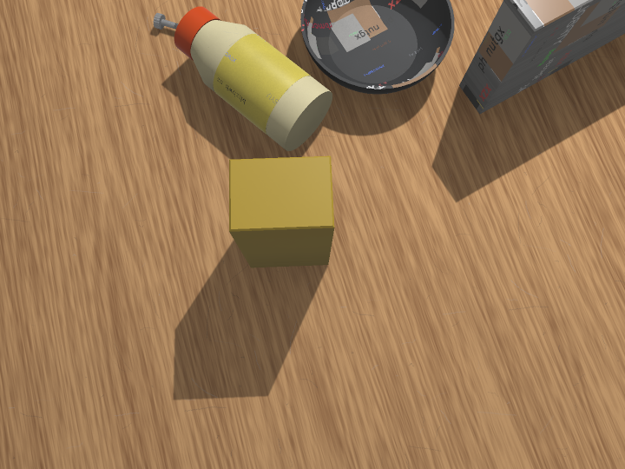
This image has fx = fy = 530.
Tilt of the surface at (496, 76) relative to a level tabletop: 90 degrees
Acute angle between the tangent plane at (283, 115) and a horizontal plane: 36 degrees
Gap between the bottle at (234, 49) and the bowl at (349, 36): 0.8 centimeters
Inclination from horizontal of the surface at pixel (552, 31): 90 degrees
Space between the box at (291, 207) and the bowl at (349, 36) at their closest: 7.1 centimeters
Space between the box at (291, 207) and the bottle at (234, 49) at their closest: 3.3 centimeters
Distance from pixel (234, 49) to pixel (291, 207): 12.1 centimeters
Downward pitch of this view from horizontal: 76 degrees
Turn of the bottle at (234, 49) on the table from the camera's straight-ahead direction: 50 degrees
